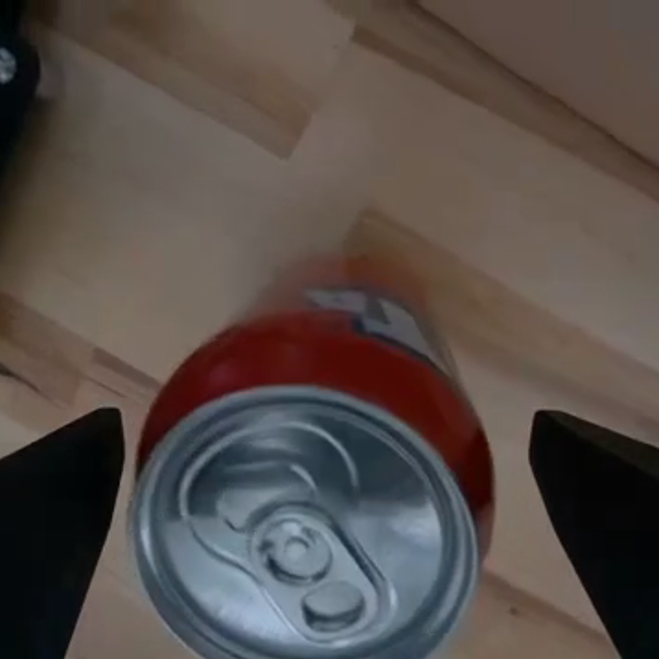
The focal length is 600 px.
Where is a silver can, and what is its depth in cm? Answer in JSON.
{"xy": [304, 536], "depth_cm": 9.7}
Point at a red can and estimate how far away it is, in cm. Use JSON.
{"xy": [321, 380], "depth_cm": 9.5}
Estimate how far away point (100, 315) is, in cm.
21.8
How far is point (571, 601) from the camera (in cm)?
22.3
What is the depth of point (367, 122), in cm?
18.9
